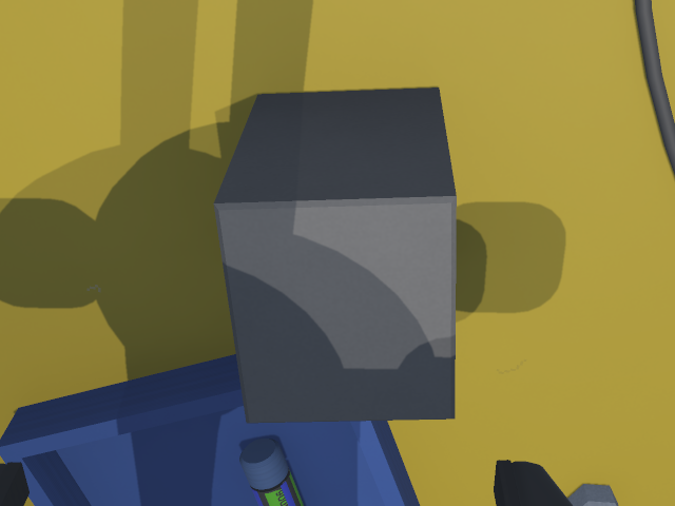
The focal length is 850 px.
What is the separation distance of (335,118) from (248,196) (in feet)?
0.122

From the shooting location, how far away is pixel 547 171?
0.193 meters

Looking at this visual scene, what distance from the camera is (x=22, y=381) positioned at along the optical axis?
23.0 cm

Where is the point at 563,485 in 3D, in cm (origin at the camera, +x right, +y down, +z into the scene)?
(6.4, 6.6, 23.9)

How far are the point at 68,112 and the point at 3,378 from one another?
8.1 centimetres

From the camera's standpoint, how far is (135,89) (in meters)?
0.188

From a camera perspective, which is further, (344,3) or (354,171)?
(344,3)

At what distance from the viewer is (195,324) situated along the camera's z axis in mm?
218

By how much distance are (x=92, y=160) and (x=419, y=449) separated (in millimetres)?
116

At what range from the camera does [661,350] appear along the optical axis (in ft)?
0.706

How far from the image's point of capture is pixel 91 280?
0.214 meters

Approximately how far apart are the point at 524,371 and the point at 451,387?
0.235 feet

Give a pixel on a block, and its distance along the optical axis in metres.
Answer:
[342,257], 0.142 metres

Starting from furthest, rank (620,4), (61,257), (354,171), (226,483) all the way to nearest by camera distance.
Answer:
(226,483) → (61,257) → (620,4) → (354,171)

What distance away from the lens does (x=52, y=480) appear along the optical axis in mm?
233

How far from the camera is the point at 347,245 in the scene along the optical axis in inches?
5.56

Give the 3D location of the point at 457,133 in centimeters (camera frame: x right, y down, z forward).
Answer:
(2.7, -2.7, 18.9)

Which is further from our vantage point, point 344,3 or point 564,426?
point 564,426
